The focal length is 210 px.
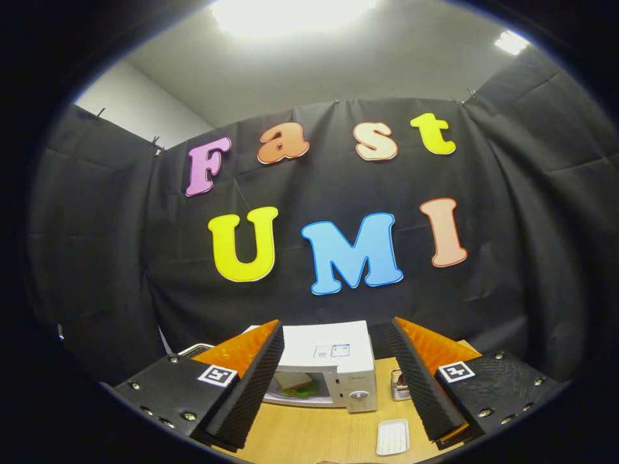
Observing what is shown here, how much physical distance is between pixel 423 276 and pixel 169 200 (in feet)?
3.936

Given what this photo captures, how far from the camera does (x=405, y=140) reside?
778 millimetres

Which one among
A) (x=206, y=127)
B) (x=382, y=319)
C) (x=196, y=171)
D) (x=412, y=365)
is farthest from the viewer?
(x=206, y=127)

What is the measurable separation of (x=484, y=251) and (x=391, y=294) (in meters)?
0.468

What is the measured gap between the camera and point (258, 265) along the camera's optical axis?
0.768m

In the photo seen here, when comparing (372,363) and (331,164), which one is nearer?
(372,363)

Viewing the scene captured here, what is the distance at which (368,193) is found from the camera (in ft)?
2.538

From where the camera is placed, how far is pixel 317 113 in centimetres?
84.3

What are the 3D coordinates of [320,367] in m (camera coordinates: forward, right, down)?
(0.365, 0.014, 0.341)

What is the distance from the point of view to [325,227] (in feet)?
2.548

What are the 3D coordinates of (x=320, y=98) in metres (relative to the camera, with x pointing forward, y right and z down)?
(1.775, 0.068, -1.617)

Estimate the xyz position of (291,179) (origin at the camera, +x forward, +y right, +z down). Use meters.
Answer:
(0.798, -0.076, -0.236)

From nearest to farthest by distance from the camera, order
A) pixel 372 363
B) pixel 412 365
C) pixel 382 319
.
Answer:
pixel 412 365 → pixel 372 363 → pixel 382 319

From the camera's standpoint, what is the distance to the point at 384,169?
77.8 cm

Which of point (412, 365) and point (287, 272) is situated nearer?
point (412, 365)

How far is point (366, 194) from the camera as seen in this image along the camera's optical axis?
774 mm

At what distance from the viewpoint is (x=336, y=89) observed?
63.82 inches

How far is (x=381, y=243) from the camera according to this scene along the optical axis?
0.742m

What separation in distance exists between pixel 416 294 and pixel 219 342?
2.808 feet

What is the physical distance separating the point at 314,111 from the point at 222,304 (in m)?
1.071

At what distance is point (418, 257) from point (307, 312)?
49.8cm

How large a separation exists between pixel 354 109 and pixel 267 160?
1.730 ft
